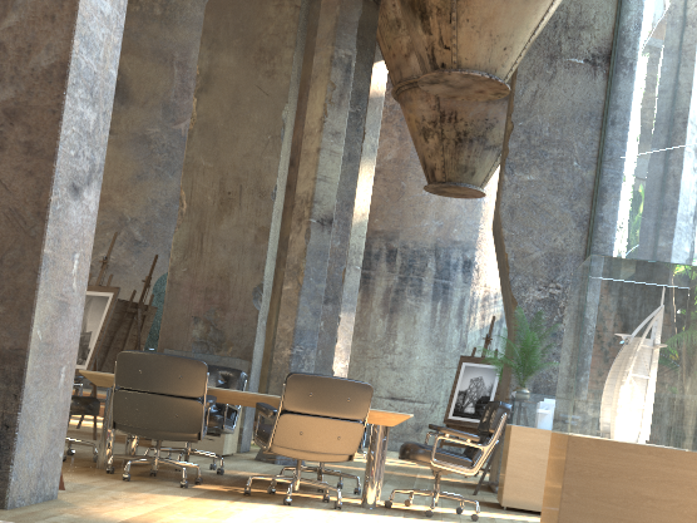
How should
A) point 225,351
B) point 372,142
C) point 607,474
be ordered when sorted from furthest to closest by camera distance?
point 372,142 → point 225,351 → point 607,474

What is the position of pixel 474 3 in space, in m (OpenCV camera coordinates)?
(1.05, -2.16, 9.60)

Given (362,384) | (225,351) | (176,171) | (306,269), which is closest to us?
(362,384)

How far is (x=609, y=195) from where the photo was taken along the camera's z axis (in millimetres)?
25310

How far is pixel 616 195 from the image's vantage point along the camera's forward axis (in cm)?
2473

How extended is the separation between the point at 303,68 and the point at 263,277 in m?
9.03

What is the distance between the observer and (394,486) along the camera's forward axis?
10306mm

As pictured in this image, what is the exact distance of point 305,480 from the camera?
7.48 metres

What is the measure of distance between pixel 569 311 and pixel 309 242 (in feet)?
68.4

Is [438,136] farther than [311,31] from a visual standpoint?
No

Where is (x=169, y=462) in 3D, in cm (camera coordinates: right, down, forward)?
(-123, 138, 747)

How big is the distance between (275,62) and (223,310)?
112 inches

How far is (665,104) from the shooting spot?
152ft

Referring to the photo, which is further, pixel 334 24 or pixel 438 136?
pixel 438 136

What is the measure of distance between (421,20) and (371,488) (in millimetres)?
4297

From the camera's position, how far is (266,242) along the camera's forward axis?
40.3 feet

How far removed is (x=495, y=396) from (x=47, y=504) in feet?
30.5

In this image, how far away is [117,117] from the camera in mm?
19450

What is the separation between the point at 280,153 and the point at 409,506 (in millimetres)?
5254

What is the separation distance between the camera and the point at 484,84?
996cm

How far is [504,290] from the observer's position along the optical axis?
1231 centimetres

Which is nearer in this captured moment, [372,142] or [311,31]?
[372,142]

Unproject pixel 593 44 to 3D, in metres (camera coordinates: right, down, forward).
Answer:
(2.52, -2.22, 11.77)
